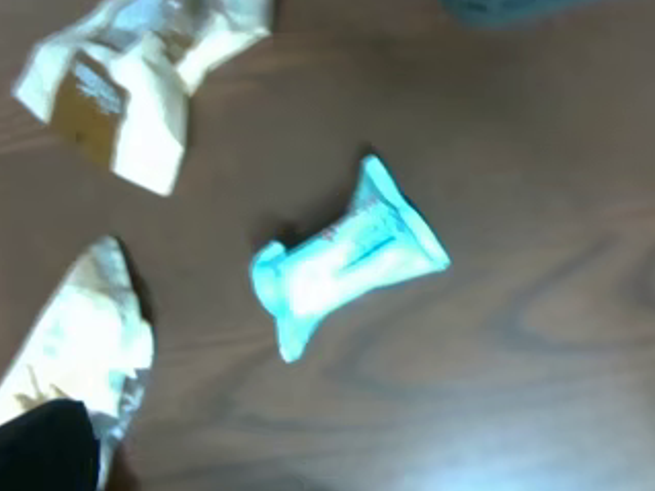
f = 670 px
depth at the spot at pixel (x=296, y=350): 444 mm
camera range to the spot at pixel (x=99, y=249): 485 mm
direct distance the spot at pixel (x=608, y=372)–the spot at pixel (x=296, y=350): 206 mm
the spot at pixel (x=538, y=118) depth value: 457 mm
